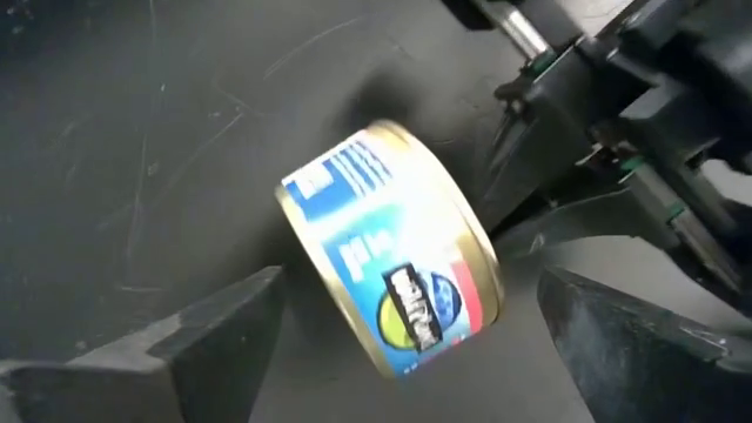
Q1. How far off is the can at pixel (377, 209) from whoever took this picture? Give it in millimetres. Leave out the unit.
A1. 109

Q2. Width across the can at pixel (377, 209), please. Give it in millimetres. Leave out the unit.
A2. 47

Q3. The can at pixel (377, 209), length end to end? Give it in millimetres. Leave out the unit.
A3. 75

